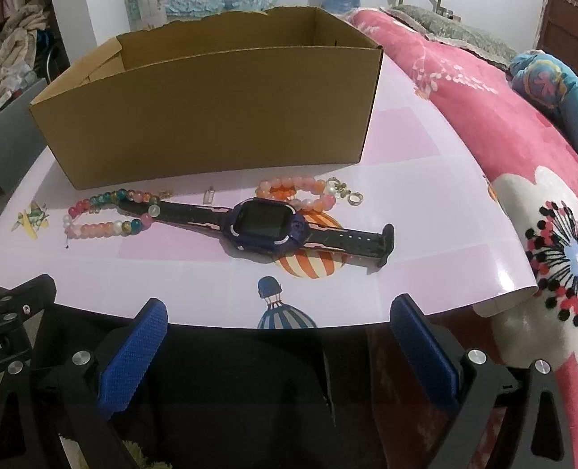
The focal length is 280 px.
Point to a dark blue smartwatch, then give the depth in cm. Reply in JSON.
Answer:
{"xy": [268, 226], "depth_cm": 18.5}

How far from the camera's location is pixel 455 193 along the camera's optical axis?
0.680 ft

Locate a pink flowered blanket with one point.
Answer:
(548, 197)

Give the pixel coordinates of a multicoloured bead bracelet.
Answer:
(109, 215)

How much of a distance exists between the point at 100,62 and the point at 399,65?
1.589 feet

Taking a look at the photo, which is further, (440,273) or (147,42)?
(147,42)

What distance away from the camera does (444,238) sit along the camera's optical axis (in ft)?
0.610

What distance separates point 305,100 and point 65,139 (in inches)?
8.43

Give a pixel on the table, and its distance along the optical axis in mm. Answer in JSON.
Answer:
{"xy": [190, 268], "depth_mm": 183}

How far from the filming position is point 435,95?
32.3 cm

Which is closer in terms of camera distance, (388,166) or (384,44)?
(388,166)

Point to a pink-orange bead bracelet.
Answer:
[297,192]

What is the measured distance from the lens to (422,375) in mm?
77

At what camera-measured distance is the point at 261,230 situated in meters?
0.183

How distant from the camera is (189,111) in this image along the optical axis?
0.181 metres

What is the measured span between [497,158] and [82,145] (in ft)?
1.344

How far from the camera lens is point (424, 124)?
269mm

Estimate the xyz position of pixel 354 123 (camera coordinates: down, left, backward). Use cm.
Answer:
(-9.0, -5.4, -20.8)

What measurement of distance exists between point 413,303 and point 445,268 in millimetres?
98

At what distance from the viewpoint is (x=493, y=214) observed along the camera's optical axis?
18.9cm

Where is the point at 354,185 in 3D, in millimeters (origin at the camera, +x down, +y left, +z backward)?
(-42, -56, -229)

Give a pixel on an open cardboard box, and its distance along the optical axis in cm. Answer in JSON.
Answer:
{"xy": [208, 107], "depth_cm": 18.2}

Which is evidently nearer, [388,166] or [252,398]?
[252,398]
